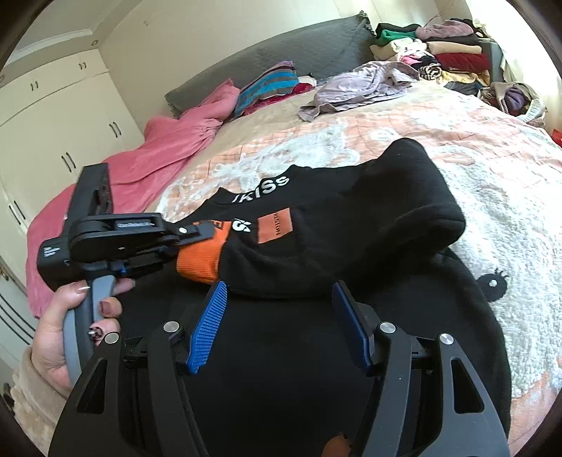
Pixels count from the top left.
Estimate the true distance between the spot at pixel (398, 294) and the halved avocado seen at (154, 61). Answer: Not in the image
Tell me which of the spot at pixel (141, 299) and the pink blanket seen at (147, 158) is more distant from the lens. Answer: The pink blanket seen at (147, 158)
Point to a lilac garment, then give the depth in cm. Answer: (355, 88), 59.9 centimetres
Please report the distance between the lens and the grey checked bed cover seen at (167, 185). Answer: Not visible
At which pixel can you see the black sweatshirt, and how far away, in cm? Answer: (351, 218), 20.3 centimetres
